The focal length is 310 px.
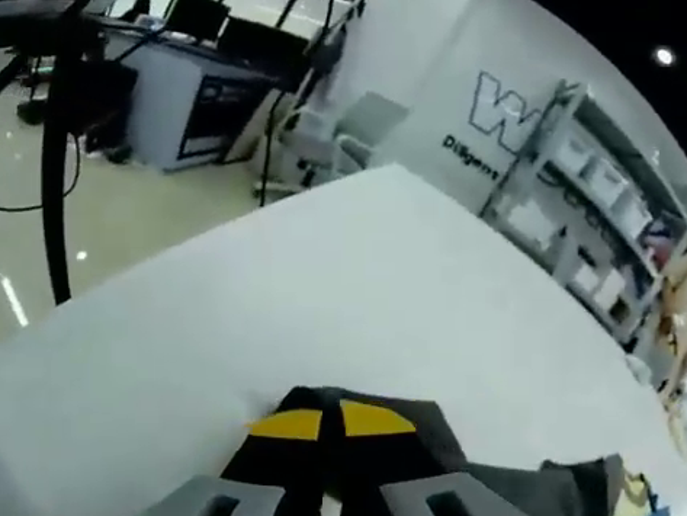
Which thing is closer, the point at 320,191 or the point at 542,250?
the point at 320,191

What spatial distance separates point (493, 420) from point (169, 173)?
2039 millimetres

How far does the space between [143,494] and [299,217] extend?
239 mm

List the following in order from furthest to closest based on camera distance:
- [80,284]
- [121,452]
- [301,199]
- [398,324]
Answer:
[80,284], [301,199], [398,324], [121,452]

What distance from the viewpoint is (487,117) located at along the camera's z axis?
2.076 m

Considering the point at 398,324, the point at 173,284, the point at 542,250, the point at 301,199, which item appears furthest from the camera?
the point at 542,250

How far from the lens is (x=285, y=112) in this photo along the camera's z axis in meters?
2.103

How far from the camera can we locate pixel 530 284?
55.7cm

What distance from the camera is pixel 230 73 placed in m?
1.453

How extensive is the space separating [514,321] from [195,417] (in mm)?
363

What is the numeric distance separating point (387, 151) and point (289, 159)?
34.07 inches

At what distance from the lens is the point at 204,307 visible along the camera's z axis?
141 millimetres

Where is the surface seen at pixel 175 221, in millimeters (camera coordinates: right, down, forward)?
(-847, -187, 1387)

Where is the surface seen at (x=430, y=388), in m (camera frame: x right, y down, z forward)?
(0.055, 0.080, 0.173)

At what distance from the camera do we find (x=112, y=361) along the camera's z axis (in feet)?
0.304

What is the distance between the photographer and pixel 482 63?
1907 millimetres

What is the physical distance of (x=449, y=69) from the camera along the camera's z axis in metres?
2.006

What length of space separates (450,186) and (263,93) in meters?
1.594

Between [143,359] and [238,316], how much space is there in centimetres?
5.6

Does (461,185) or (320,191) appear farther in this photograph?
(461,185)

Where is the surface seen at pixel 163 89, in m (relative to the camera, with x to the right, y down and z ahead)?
(-1.004, -0.963, 1.337)

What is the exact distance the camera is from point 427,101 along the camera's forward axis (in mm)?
2158

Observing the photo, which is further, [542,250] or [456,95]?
[456,95]
